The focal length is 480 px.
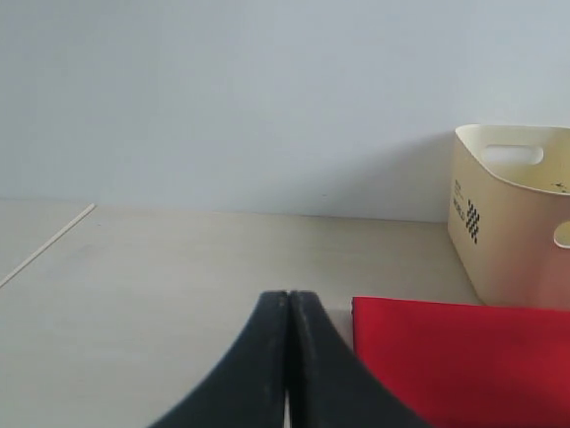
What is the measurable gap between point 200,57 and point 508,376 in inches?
18.50

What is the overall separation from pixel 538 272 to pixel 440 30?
0.292 metres

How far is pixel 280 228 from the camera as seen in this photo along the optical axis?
64.8 cm

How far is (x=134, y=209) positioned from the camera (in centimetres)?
69.3

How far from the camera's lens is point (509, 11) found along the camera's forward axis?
0.539 meters

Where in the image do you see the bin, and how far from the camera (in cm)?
(536, 214), 41.4 cm

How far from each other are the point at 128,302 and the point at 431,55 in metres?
0.435

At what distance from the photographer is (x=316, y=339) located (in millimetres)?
92

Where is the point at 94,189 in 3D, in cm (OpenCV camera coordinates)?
(-27.1, -3.5, 69.4)

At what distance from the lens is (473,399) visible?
35.7 centimetres

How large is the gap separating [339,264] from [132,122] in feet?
1.078

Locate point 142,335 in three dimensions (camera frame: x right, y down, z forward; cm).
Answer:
(-12.8, 10.9, 44.3)

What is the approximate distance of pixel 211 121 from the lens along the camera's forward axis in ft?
2.067

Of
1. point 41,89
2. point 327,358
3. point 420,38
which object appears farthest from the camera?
point 41,89

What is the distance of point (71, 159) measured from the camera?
0.674 m

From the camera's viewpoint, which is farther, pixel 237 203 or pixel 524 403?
pixel 237 203

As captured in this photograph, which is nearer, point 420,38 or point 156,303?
point 156,303

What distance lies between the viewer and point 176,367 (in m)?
0.408
